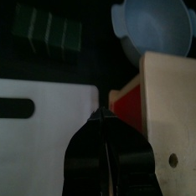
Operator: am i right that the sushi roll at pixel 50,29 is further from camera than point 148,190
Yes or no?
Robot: yes
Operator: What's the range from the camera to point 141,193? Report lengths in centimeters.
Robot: 6.6
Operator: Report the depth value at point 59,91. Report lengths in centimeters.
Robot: 21.4
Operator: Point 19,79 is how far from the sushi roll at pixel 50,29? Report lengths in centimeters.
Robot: 7.7
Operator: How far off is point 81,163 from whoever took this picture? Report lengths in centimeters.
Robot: 7.0
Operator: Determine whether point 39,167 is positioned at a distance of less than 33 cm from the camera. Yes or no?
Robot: yes
